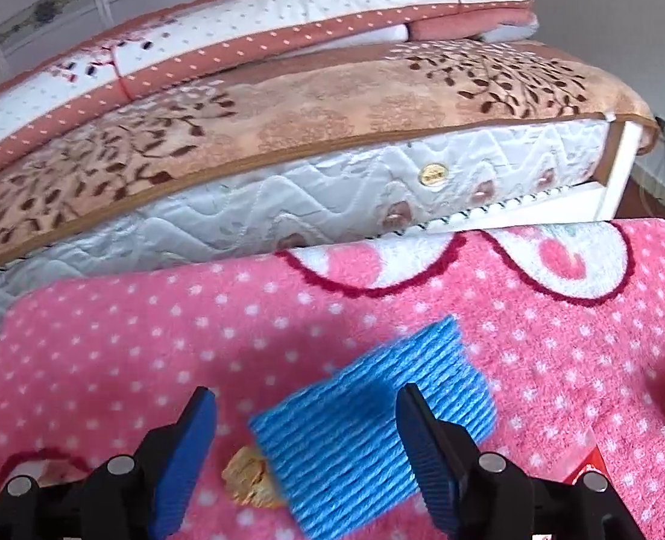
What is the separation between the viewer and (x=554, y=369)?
160 millimetres

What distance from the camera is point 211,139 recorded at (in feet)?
1.227

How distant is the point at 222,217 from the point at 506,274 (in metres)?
0.330

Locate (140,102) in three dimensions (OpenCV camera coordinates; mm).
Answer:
(-296, -272, 488)

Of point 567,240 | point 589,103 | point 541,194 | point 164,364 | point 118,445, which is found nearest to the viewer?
point 118,445

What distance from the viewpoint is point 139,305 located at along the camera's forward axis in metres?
0.197

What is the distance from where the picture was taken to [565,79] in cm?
50.2

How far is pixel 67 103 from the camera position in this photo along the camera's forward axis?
439 millimetres

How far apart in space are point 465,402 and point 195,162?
346mm

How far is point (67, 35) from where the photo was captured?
1.624 metres

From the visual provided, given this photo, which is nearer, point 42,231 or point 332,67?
point 42,231

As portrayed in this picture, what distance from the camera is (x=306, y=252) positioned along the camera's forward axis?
0.211 metres

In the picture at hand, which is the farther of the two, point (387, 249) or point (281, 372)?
point (387, 249)

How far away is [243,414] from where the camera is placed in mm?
157

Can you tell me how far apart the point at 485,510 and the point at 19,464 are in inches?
8.58

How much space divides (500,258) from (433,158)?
0.312 m

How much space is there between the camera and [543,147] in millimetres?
522

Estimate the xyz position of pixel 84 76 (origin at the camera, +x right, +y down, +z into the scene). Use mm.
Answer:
(-382, -319, 433)

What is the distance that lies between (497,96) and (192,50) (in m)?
0.455

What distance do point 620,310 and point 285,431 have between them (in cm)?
20.5

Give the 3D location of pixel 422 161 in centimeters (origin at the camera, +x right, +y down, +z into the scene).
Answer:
(12.1, -14.6, 47.4)

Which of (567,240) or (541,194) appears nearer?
(567,240)

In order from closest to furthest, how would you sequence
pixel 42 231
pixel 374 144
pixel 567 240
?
pixel 567 240 → pixel 42 231 → pixel 374 144
